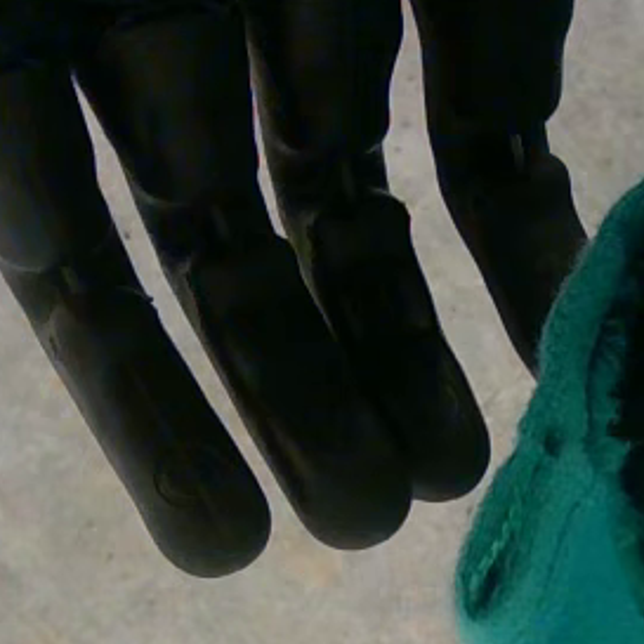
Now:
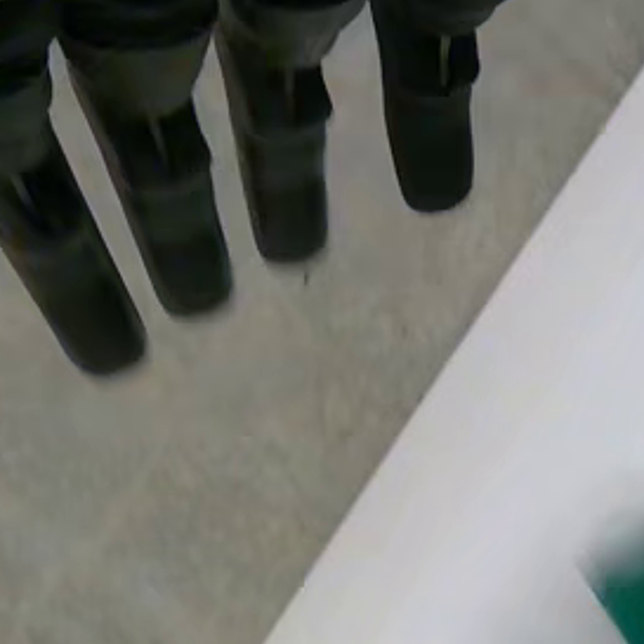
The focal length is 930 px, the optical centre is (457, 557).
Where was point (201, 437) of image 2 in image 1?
[348, 626]
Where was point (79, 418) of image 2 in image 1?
[250, 589]
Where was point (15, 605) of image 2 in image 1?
out of view
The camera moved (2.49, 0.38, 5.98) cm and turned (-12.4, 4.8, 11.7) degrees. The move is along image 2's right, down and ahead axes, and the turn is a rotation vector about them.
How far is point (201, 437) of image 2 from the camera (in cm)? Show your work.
In image 1: (348, 626)
Lens distortion: small
Without the rotation = (348, 626) rotated by (12.4, -4.8, -11.7) degrees = (263, 454)
Disparity in x = 263 - 201 = 62 px
Pixels from centre = 263 - 457 = -194 px
Depth = (focal length * move right - pixels from centre * move ahead) / disparity = (930 * 2.49 - (-194) * 5.98) / 62 = (2315.7 - (-1160.12)) / 62 = 3475.82 / 62 = 56.1 cm
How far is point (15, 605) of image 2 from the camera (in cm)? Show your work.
In image 1: out of view, so can't triangulate
Depth by eye ≈ 54.9 cm
